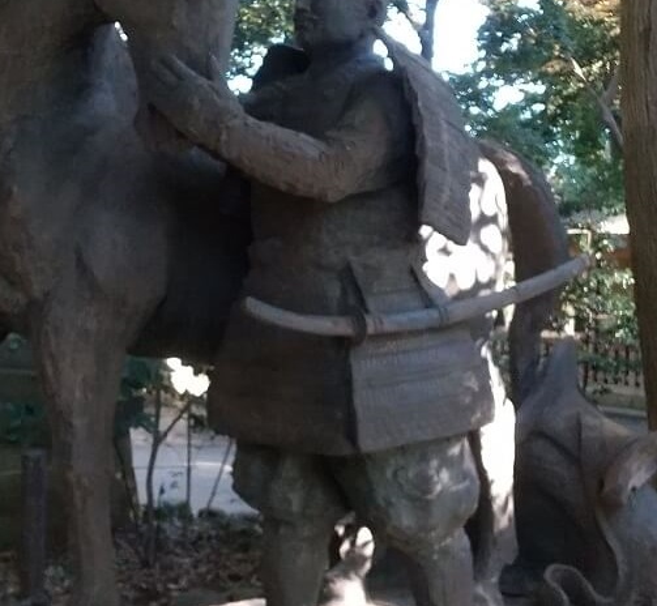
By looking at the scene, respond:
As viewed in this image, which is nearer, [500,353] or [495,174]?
[495,174]

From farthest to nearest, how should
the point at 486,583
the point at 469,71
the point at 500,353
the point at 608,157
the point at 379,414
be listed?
the point at 608,157 → the point at 469,71 → the point at 500,353 → the point at 486,583 → the point at 379,414

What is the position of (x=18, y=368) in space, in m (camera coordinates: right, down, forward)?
(-1.60, 0.34, 6.22)

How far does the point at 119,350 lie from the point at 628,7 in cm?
327

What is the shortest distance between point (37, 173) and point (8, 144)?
78 millimetres

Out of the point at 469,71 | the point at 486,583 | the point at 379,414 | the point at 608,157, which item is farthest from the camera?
the point at 608,157

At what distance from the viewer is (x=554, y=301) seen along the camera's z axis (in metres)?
3.70

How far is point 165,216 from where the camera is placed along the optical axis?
258 cm

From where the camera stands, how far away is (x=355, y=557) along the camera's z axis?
345 centimetres

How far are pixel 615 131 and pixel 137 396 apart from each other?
5.46 meters

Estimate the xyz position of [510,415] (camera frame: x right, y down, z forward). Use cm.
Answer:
(50, 31, 337)

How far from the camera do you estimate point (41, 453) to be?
3485mm

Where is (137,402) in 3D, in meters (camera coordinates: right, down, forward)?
(-0.92, 0.48, 5.81)

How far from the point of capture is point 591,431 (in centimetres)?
343

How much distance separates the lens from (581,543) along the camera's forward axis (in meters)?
3.43

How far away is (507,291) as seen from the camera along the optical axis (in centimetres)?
247

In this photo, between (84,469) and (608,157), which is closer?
(84,469)

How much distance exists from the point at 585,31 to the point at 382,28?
8.50 meters

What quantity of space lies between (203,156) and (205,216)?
0.14 metres

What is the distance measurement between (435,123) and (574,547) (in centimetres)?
162

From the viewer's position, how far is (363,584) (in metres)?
3.45

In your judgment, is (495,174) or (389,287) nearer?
(389,287)

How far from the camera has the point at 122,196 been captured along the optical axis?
8.18 feet
